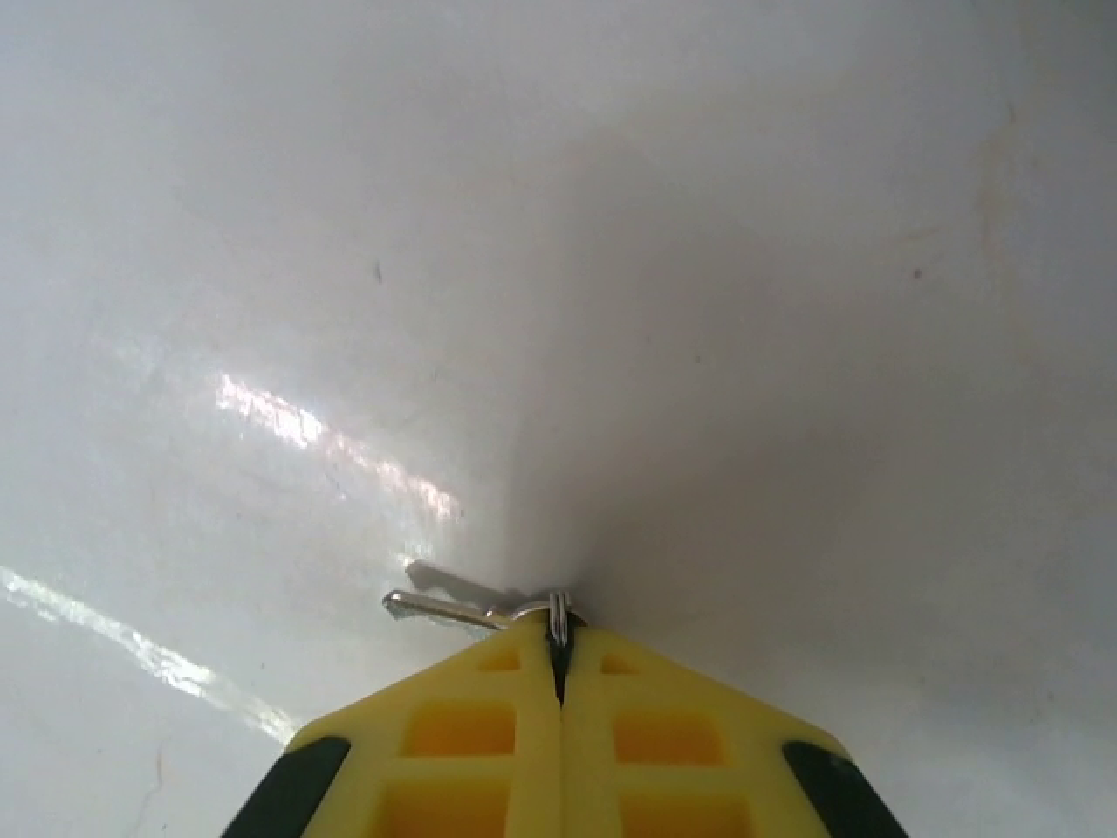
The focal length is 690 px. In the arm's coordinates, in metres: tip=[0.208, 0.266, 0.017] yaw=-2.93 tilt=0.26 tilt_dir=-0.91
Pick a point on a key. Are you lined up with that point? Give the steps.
Key: at (437, 610)
Going straight down, the gripper lands at: (568, 644)
Offset right in the picture ~ -0.020 m
Offset up in the picture ~ 0.004 m
Picture right, in the arm's axes = (cos(yaw), sin(yaw)) = (cos(-2.93), sin(-2.93)) = (-0.978, -0.210)
Picture up, in the arm's axes = (-sin(yaw), cos(yaw)) = (0.210, -0.978)
Move = offset right * picture right + offset up * picture up = -0.020 * (-0.978, -0.210) + 0.004 * (0.210, -0.978) = (0.020, 0.000) m
Goal = tip + move = (0.208, 0.266) + (0.020, 0.000) = (0.228, 0.266) m
Distance to move = sqrt(0.020**2 + 0.000**2) = 0.02000 m
Lined up (within 0.02 m)? 0.02000 >= 0.02, so no
